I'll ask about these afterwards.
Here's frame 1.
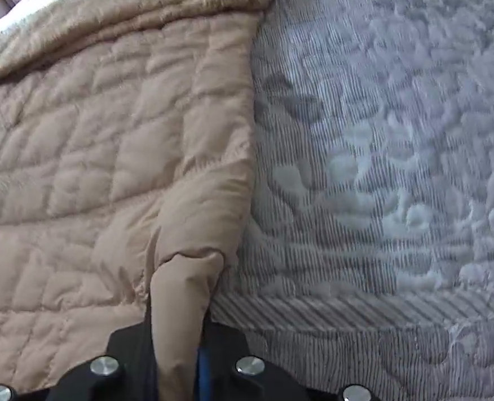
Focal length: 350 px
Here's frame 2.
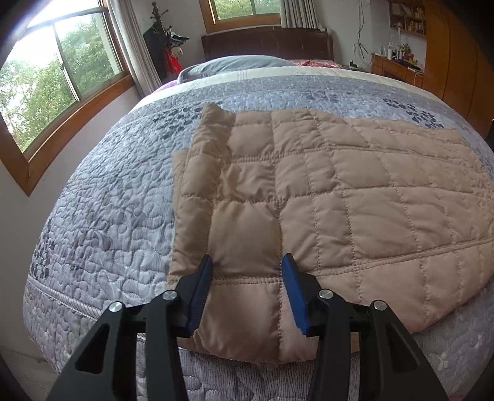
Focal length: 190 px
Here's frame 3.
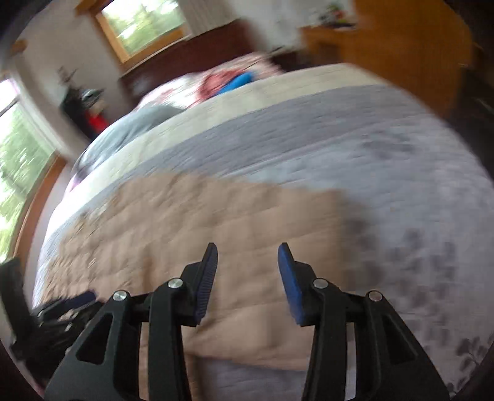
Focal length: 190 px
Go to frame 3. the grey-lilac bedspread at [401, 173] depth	18 centimeters
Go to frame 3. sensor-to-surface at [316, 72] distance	40 centimeters
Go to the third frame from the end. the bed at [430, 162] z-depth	16 centimeters
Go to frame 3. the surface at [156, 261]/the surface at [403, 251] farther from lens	the surface at [156, 261]
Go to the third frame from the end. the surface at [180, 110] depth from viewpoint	20 centimeters
